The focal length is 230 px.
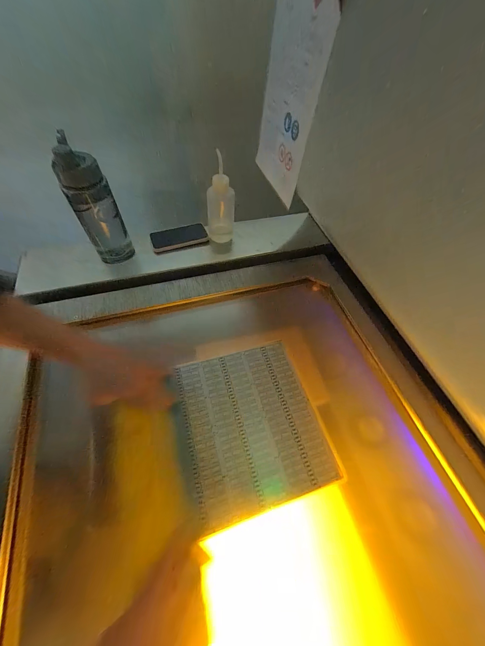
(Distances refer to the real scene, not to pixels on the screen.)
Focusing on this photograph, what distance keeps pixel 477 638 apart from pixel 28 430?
1.05 meters

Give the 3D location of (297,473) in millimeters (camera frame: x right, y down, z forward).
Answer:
(105, 286, 444)

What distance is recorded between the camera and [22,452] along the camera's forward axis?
41.8 centimetres

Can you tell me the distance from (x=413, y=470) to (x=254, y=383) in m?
0.58

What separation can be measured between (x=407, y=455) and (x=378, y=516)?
0.21 metres

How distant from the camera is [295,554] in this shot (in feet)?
2.39

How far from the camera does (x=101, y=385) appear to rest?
0.47 m

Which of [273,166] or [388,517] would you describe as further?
[388,517]

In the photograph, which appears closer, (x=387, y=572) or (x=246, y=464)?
(x=246, y=464)

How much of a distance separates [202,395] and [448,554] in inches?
29.34

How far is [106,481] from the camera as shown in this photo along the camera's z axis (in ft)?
1.55

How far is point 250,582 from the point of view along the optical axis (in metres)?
0.69

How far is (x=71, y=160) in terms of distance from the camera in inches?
17.20

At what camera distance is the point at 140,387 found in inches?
19.10

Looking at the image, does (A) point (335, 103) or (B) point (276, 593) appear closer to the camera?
(A) point (335, 103)

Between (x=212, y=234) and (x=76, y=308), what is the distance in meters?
0.42

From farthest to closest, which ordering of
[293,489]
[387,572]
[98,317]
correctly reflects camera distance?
[387,572], [98,317], [293,489]

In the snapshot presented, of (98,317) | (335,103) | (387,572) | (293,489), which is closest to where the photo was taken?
(335,103)

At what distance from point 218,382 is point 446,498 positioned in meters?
0.70

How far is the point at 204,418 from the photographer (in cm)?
48.0

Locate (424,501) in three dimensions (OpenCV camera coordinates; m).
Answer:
(0.509, 0.499, 0.653)

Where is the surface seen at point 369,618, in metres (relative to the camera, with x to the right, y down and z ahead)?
(0.327, 0.765, 0.604)

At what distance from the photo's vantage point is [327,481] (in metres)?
0.44
